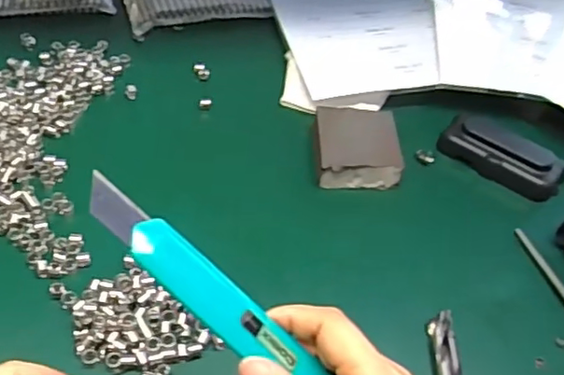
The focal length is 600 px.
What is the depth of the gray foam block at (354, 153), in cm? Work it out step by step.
Opposite edges: (315, 148), (400, 148)
Real size ≈ 7.3 cm
Size in the image = 400 − 315 = 85 px
Distance = focal length × real size / size in the image = 600 × 7.3 / 85 = 51.5 cm
